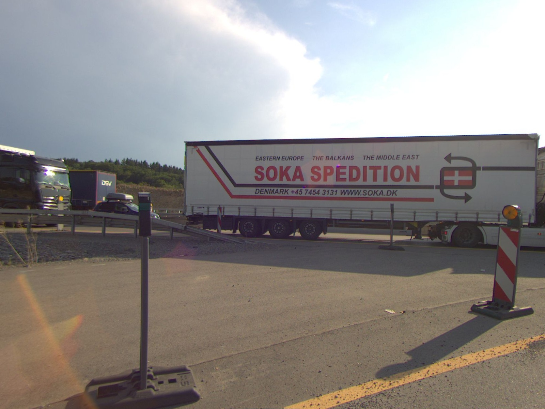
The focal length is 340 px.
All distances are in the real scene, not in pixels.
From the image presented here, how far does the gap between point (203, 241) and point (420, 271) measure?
6.57m

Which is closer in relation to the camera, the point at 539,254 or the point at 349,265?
the point at 349,265

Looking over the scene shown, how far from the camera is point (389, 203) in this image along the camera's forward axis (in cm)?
1124

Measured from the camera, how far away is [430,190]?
1282cm

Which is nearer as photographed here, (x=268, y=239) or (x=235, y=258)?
(x=235, y=258)

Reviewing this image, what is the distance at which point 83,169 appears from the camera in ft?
90.0

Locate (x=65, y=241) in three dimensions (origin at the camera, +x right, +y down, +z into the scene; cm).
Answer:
(-646, 110, 1034)

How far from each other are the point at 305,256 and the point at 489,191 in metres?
8.25

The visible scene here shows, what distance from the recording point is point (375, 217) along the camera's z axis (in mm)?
13750

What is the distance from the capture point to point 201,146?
1467cm

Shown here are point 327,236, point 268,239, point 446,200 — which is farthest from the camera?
point 327,236

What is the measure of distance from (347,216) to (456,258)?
207 inches

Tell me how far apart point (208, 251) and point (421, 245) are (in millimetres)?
7389

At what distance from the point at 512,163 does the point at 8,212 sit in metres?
19.6

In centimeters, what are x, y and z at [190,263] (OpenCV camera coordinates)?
(-183, 126, 744)

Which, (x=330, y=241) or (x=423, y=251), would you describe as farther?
(x=330, y=241)

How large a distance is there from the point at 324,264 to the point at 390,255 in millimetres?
2622

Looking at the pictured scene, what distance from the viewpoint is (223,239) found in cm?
1121

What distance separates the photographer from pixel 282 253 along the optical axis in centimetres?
904

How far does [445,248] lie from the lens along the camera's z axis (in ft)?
36.3

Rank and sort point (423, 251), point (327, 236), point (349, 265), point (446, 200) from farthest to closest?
point (327, 236)
point (446, 200)
point (423, 251)
point (349, 265)

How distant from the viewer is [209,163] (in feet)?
47.8

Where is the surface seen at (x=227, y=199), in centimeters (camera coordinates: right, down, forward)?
(-194, -22, 1443)
